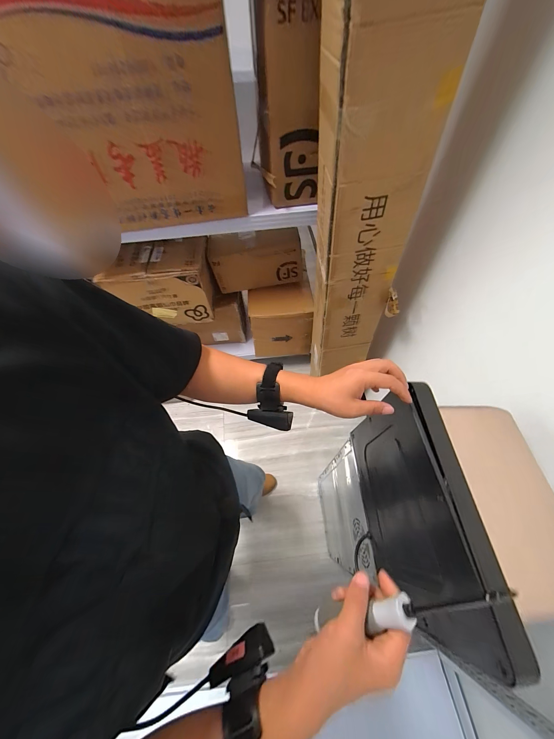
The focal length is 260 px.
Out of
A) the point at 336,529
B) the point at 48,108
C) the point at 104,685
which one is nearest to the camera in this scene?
the point at 104,685

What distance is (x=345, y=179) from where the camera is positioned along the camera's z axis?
51.8 centimetres

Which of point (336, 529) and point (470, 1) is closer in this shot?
point (470, 1)

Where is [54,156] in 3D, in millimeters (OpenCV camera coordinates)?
(-543, -520, 634)

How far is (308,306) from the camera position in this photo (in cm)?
121.0

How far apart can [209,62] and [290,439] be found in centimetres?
134.3

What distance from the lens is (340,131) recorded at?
0.458 meters

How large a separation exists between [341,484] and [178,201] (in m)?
1.250

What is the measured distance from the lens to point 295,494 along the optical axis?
124.3 centimetres

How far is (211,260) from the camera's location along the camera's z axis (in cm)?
110.2

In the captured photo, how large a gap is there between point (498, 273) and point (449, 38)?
51.9 cm

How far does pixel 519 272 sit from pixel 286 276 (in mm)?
815

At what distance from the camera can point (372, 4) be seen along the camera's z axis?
1.093 ft

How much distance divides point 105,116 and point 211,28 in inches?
11.29

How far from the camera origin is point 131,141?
0.623 m

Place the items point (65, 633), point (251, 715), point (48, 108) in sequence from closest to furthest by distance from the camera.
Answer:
point (65, 633) → point (251, 715) → point (48, 108)

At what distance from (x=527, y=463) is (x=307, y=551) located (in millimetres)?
1036

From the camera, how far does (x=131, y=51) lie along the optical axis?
0.490 meters

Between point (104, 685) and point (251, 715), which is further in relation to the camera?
point (251, 715)

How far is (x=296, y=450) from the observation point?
1364mm

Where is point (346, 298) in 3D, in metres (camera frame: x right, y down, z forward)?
(0.213, -0.218, 0.794)

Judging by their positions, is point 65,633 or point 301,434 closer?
point 65,633

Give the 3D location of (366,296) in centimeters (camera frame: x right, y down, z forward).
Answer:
(27.4, -22.2, 79.6)
